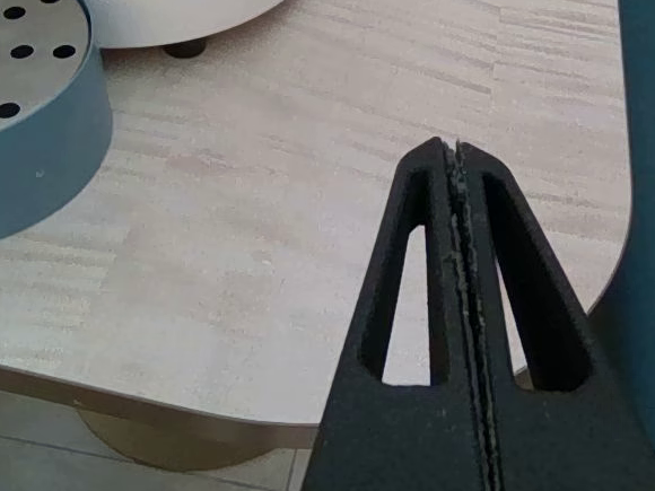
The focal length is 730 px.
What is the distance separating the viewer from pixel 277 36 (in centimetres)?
36.6

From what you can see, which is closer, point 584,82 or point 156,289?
point 156,289

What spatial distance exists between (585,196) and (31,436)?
0.916 metres

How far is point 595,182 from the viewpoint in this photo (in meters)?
0.333

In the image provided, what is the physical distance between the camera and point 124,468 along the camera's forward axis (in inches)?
39.79

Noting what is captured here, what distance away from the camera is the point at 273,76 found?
1.145ft

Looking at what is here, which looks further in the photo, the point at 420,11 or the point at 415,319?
the point at 420,11

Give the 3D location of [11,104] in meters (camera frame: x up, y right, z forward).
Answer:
(0.049, -0.108, 0.258)

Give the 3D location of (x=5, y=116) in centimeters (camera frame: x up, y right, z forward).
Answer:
(4.5, -11.1, 25.9)

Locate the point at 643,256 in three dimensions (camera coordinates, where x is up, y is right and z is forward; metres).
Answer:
(-0.011, 0.300, 0.677)

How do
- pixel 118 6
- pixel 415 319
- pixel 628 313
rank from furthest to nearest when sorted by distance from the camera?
pixel 628 313 > pixel 118 6 > pixel 415 319

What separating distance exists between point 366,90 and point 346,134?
33 mm

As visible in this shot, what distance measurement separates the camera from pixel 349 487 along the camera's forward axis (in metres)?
0.071

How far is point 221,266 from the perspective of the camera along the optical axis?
0.284 metres

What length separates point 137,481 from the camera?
1.004 metres

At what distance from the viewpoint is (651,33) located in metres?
0.892

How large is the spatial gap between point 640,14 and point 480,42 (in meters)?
0.656

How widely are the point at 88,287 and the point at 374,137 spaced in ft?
0.452

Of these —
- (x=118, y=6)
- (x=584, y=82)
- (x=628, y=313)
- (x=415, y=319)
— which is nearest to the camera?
(x=415, y=319)

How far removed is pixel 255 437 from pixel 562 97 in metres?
0.227

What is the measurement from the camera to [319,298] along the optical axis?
0.917 ft

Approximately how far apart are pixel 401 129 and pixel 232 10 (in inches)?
3.80

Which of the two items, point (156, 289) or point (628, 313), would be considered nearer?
point (156, 289)
